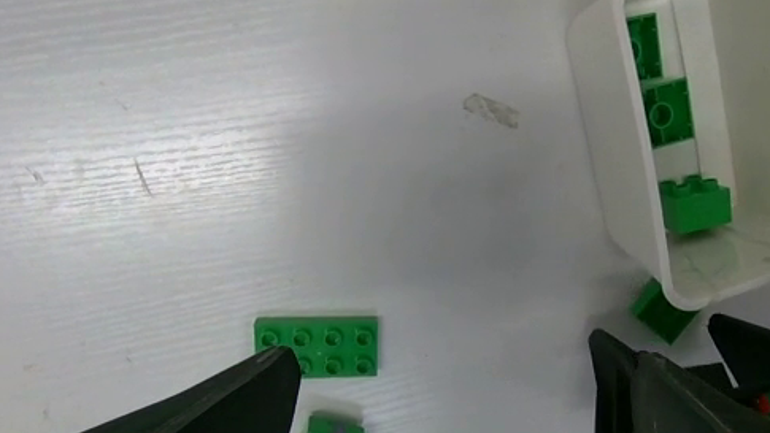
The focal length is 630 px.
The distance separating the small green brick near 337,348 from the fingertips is 19.5 cm.
